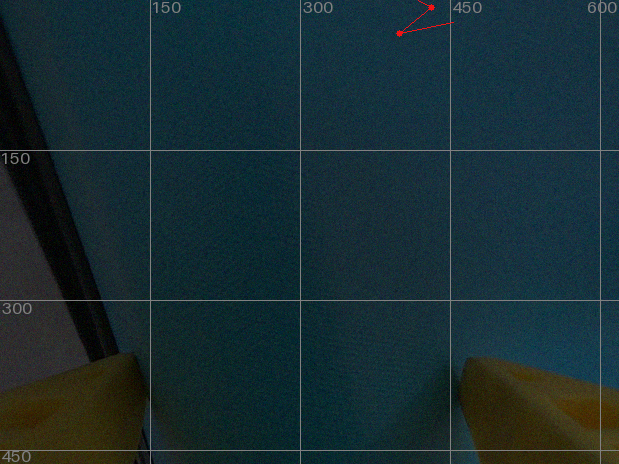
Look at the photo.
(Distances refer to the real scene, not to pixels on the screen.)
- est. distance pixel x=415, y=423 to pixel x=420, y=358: 2.0 cm
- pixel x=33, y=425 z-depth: 7.0 cm
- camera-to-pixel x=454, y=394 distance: 11.4 cm
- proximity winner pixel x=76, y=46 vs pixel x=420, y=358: pixel x=76, y=46
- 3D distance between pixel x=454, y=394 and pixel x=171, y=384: 8.2 cm
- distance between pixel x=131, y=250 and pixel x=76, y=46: 4.6 cm
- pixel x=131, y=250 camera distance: 9.1 cm
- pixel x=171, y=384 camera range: 9.9 cm
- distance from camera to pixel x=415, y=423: 11.1 cm
